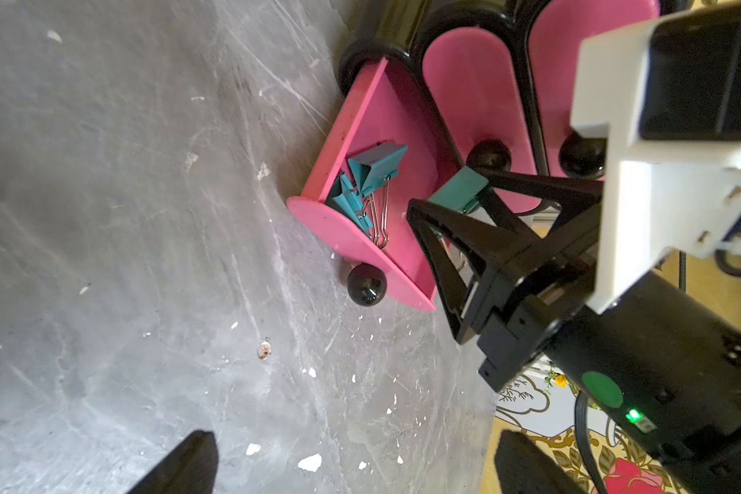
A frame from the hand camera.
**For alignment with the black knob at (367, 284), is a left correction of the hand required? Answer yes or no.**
No.

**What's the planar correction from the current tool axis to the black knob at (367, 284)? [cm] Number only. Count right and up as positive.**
1.2, -3.4

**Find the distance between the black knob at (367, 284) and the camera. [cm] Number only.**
24.0

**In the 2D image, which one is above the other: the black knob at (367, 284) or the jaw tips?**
The black knob at (367, 284).

